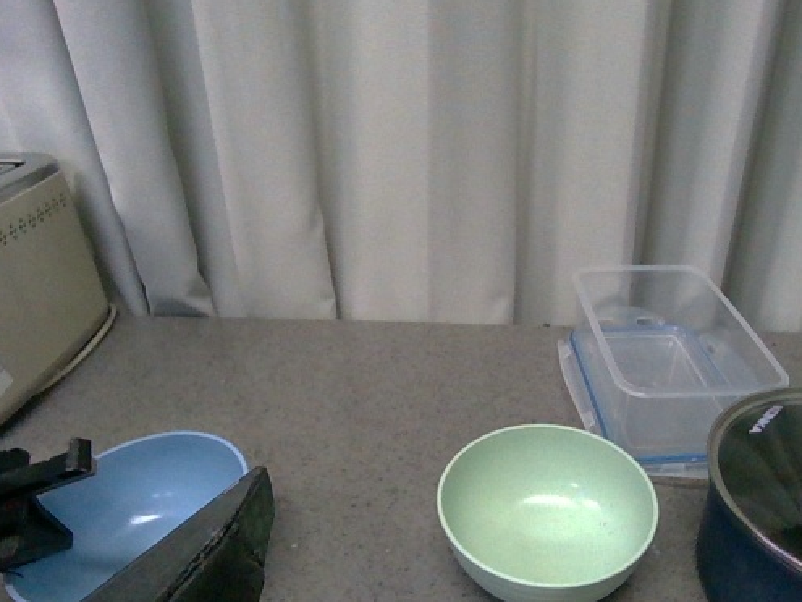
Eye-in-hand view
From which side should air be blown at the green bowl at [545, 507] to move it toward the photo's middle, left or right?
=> Right.
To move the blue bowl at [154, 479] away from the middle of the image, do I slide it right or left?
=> Left.
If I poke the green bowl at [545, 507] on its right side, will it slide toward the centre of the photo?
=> Yes.
